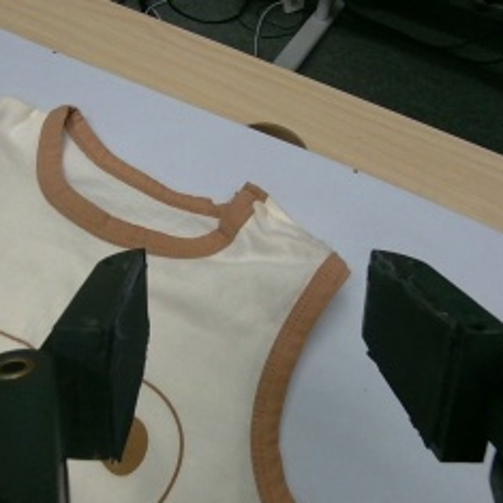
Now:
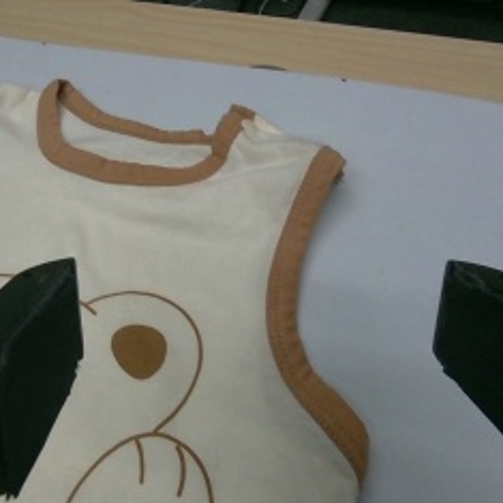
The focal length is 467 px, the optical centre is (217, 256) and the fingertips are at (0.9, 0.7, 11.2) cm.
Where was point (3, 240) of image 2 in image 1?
out of view
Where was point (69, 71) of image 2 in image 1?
[76, 93]
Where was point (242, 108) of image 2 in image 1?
[257, 188]
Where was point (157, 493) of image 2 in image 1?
out of view
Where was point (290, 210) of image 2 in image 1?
[289, 314]
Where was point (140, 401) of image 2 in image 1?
[115, 499]
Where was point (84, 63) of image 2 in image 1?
[93, 85]
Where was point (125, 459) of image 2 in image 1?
out of view
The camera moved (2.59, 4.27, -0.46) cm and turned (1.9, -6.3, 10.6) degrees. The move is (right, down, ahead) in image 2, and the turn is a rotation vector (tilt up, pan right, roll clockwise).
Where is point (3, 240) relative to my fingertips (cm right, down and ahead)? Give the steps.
Match in image 1: out of view, so can't triangulate
Depth by eye ≈ 21.5 cm
Right of the camera = (x - centre x) · depth / focal length = (3 - 217) · 21.5 / 467 = -9.9 cm
Down from the camera = (y - centre y) · depth / focal length = (240 - 256) · 21.5 / 467 = -0.7 cm
Offset = (right, down, depth) - fingertips = (-9.9, -0.7, 21.5) - (0.9, 0.7, 11.2) = (-10.8, -1.4, 10.3) cm
Would closing now pinch that exact spot? no
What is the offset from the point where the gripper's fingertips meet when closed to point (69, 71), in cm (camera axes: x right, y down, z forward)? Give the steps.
Match in image 1: (76, 93)
Lens distortion: small
Without the rotation = (76, 93) rotated by (-1.9, 6.3, -10.6) degrees = (106, 137)
Disparity in y = 137 - 71 = 66 px
Pixels from centre = 137 - 256 = -119 px
Depth = (focal length · move down - pixels from centre · move ahead) / disparity = (467 · 4.27 - (-119) · (-0.46)) / 66 = (1994.09 - 54.74) / 66 = 1939.35 / 66 = 29.4 cm
Right of the camera = (x - centre x) · depth / focal length = (69 - 217) · 29.4 / 467 = -9.3 cm
Down from the camera = (y - centre y) · depth / focal length = (71 - 256) · 29.4 / 467 = -11.6 cm
Offset = (right, down, depth) - fingertips = (-9.3, -11.6, 29.4) - (0.9, 0.7, 11.2) = (-10.2, -12.3, 18.2) cm
Would closing now pinch that exact spot? no
